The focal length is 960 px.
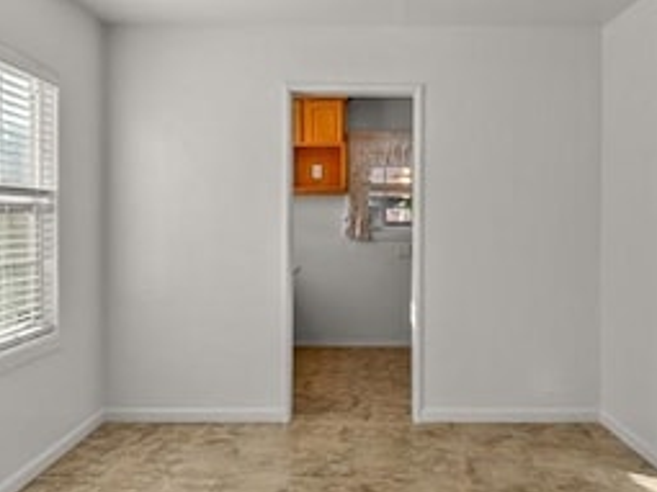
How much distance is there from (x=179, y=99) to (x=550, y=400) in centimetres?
294

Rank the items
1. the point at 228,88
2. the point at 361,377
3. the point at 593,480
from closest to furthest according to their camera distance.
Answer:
the point at 593,480 → the point at 228,88 → the point at 361,377

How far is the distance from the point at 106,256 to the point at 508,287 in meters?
2.49

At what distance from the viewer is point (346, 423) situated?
5.87m

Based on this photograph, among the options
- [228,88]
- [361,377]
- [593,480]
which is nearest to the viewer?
[593,480]

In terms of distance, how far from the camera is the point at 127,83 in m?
5.88

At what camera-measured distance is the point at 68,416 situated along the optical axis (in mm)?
5174

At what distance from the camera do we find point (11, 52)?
4304 millimetres

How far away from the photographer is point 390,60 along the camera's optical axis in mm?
5824

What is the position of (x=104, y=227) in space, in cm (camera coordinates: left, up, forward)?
(137, 11, 589)

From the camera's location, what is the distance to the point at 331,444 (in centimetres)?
531

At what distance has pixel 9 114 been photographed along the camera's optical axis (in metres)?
4.44

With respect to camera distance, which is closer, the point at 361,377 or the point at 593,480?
the point at 593,480

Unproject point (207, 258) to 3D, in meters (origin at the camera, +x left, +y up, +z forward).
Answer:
(0.75, -0.08, 5.92)

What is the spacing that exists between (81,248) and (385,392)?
2597mm

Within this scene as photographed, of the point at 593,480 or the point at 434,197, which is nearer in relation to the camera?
the point at 593,480

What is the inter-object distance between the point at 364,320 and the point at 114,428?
4.24m

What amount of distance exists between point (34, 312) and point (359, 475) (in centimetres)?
181

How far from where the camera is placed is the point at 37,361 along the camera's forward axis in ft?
15.4

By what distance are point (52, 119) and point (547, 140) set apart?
2907 mm

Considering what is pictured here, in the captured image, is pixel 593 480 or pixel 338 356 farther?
pixel 338 356

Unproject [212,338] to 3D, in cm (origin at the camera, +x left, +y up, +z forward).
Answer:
(72, -57, 595)

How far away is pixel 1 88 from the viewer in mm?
4346
